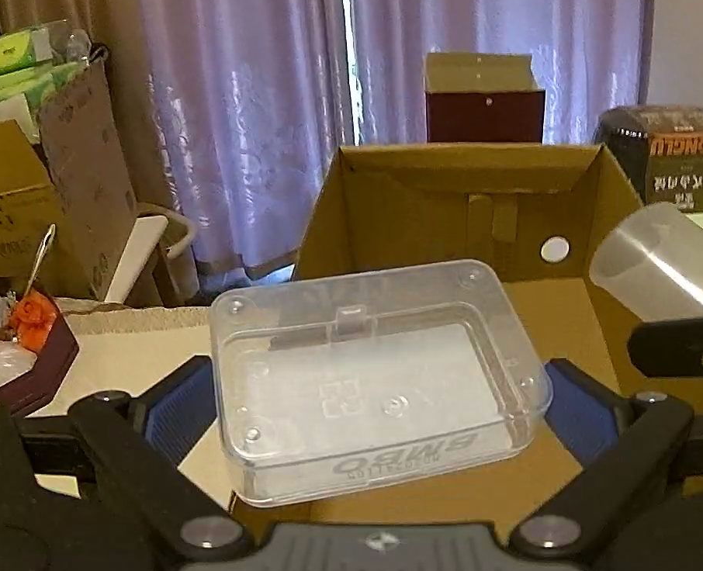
range offset the point at (631, 206) behind the point at (326, 289)	19.5 cm
the point at (372, 425) depth (from camera)	13.2 cm
the point at (50, 12) distance from lens	143.2 cm
the point at (476, 431) z-depth	13.0 cm
